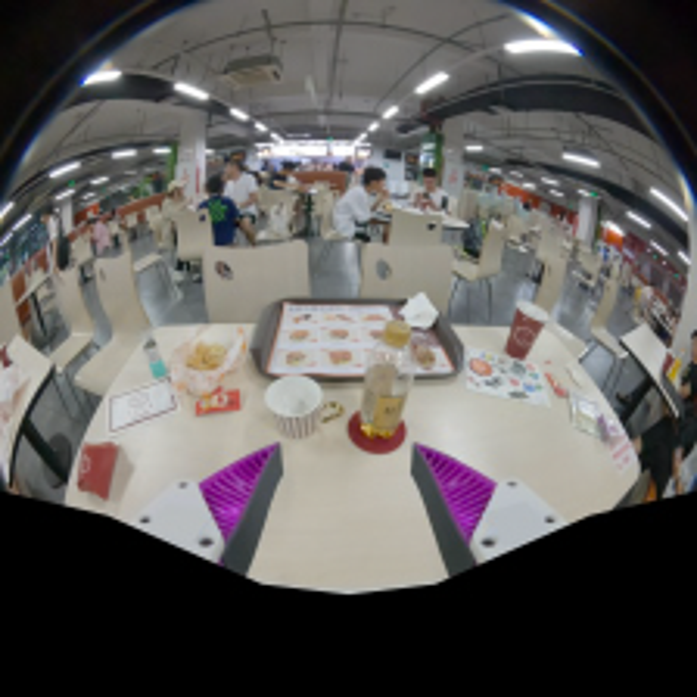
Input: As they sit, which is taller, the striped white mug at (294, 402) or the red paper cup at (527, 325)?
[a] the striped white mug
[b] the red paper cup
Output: b
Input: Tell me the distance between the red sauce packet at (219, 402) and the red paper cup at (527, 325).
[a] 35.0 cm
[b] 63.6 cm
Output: b
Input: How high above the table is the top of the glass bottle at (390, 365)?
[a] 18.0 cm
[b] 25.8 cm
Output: a
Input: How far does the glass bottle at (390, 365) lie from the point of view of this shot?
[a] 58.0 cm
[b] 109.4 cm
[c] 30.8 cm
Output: c
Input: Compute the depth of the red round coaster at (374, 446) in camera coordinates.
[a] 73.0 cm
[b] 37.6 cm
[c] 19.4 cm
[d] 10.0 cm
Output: b
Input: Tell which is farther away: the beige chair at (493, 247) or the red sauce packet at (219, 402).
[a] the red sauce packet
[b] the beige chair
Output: b
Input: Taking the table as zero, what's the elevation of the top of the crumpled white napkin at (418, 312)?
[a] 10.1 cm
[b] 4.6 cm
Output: b
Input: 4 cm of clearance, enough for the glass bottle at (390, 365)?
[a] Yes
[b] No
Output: b
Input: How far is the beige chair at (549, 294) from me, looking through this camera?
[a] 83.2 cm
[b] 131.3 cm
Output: b
